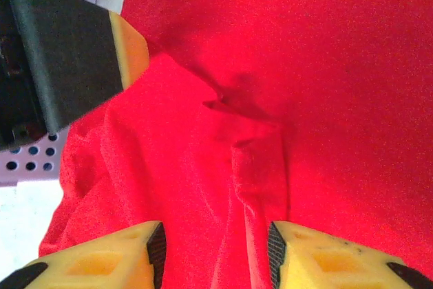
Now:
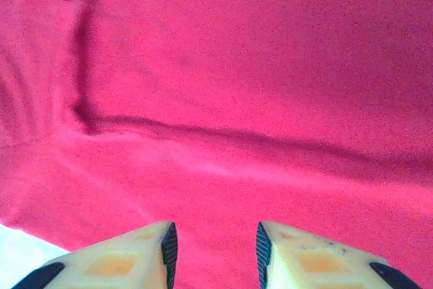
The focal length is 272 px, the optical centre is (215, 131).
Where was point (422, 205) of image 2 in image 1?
out of view
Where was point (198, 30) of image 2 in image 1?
out of view
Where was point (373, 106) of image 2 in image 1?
out of view
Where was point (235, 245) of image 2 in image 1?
out of view
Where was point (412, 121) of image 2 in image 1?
out of view
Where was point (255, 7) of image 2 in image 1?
out of view
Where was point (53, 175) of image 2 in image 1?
out of view
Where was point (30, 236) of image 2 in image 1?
out of view
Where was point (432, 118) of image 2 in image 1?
out of view
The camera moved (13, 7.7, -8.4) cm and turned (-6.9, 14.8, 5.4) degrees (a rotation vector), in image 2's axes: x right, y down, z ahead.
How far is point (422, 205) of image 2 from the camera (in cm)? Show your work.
Match in image 1: out of view, so can't triangulate
Depth by eye ≈ 14.5 cm
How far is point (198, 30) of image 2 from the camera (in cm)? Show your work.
Match in image 1: out of view, so can't triangulate
Depth by eye ≈ 19.2 cm
